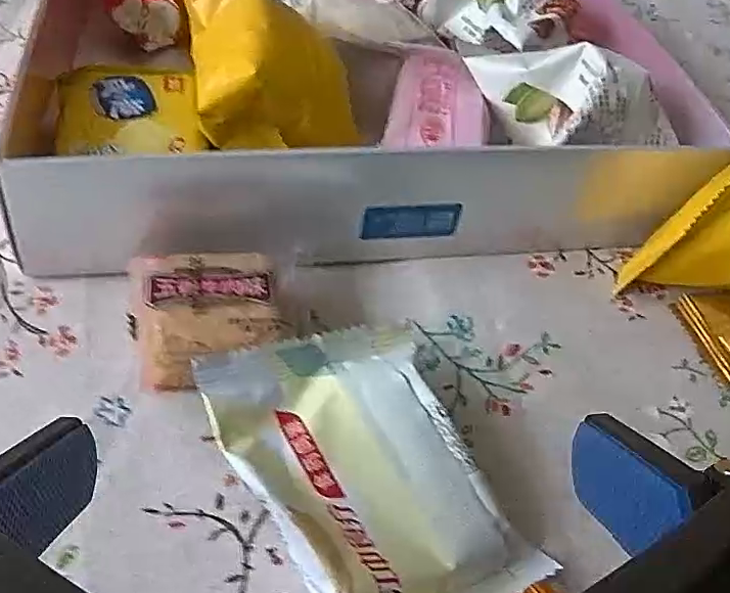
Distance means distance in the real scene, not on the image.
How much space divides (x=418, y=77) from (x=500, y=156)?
70 millimetres

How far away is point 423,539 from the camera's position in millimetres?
173

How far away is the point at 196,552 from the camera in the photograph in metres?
0.179

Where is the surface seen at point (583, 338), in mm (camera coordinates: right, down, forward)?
(70, 14, 240)

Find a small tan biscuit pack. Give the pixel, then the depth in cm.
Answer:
(208, 318), 20.3 cm

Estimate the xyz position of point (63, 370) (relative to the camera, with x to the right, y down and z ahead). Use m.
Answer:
(-0.086, 0.022, 0.207)

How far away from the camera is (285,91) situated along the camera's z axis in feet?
0.780

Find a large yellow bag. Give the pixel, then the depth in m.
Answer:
(264, 57), 0.239 m

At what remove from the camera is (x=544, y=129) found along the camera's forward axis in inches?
9.96

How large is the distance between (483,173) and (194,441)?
0.116 metres

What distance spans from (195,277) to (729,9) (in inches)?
18.26

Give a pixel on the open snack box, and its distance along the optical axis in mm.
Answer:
[233, 221], 224 mm

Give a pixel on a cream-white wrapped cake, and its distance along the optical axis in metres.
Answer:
[371,482], 0.180 metres

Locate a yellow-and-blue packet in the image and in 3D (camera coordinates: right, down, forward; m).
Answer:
(126,113), at (-0.082, -0.062, 0.250)

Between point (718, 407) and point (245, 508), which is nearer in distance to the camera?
point (245, 508)

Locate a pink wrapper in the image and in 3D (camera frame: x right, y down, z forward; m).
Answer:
(432, 113), at (0.024, -0.064, 0.262)

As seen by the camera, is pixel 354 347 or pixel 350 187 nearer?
pixel 354 347

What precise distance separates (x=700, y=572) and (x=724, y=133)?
224 millimetres

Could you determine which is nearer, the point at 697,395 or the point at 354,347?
the point at 354,347

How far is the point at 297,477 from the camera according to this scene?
17.9cm

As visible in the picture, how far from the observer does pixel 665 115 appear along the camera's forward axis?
0.261 metres

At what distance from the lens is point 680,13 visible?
1.489 feet

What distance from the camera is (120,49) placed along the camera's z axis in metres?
0.319
